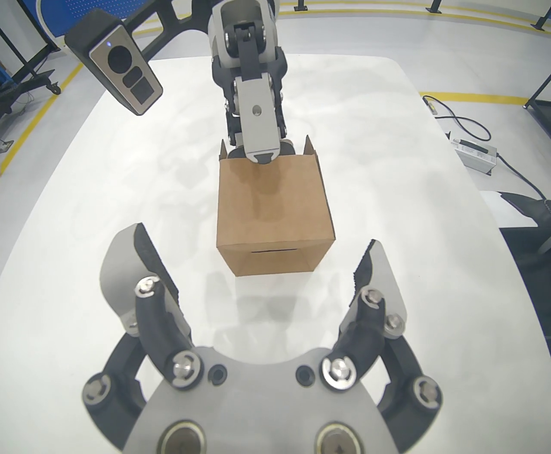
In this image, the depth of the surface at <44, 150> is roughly 128.6 cm.
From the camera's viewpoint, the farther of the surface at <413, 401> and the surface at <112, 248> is the surface at <112, 248>.
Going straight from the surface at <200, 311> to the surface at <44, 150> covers 190.3 cm.
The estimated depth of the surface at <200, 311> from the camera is 19.4 cm.
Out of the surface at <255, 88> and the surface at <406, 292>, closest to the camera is the surface at <255, 88>.
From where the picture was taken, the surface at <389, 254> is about 21.6 cm away.
